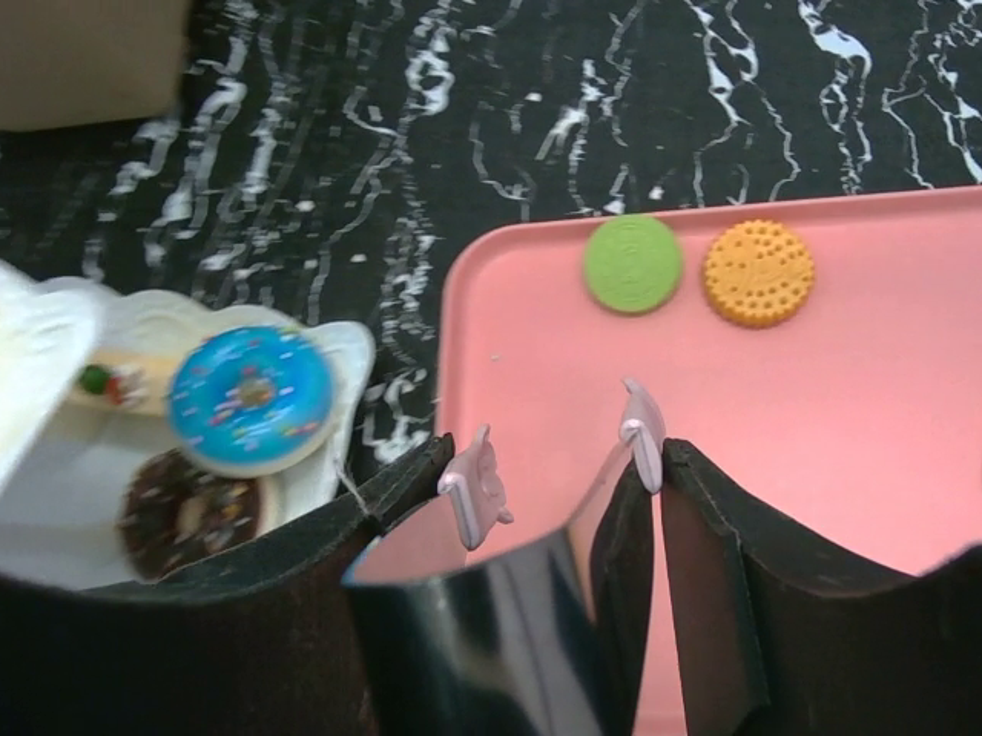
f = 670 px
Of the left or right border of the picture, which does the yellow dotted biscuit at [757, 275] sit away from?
left

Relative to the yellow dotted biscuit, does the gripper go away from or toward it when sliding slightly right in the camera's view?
toward

